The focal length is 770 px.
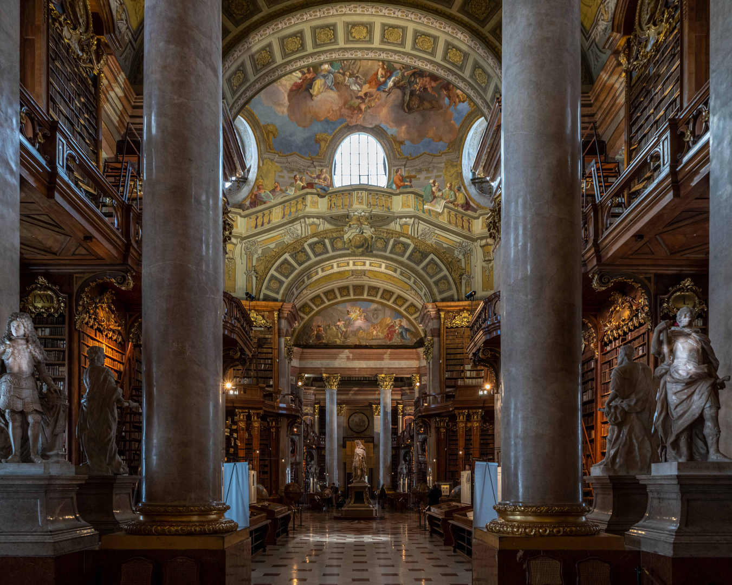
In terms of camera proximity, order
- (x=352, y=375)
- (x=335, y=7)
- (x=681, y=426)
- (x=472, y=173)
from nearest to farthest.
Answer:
(x=681, y=426), (x=335, y=7), (x=472, y=173), (x=352, y=375)

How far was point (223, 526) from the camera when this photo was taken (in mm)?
5426

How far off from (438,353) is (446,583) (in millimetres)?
18062

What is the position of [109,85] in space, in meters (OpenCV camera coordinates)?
(-4.40, -3.54, 13.26)

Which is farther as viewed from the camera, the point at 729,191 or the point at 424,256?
the point at 424,256

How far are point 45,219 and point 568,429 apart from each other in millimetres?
6623

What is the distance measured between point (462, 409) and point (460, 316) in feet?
12.8

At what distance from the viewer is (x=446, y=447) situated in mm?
26047

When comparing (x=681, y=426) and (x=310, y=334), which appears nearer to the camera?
(x=681, y=426)

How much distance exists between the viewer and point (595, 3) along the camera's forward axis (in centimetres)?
1340

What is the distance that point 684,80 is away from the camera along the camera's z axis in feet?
31.2

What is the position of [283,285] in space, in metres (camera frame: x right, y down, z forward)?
(-2.86, -0.23, 26.70)

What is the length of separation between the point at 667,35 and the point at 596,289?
3.65 meters

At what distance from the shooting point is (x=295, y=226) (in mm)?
26016

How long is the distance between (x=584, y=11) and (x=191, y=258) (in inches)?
422

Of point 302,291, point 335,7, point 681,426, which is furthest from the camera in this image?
point 302,291

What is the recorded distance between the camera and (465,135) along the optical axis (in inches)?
963

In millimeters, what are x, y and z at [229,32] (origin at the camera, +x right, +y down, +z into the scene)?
(-2684, -5118, 15203)

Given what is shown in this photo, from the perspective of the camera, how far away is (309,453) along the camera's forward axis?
43250 mm

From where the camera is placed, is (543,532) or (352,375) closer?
(543,532)

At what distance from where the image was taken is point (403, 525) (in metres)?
19.0

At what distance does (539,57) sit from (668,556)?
3.62 metres

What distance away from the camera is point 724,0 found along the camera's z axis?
6.34 m
